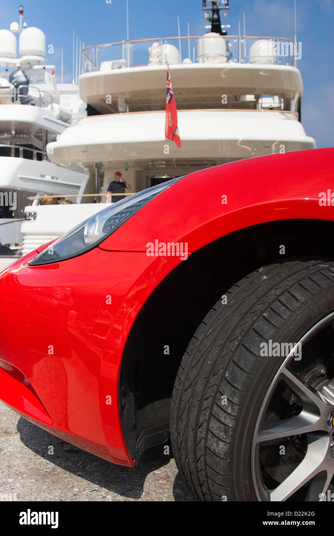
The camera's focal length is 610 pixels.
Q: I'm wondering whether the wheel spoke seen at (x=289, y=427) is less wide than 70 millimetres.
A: Yes.
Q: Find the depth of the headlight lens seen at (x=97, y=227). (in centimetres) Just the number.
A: 170
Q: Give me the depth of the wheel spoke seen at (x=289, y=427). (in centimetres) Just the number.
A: 164
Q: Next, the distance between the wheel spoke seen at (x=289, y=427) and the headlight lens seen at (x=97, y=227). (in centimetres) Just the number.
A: 75
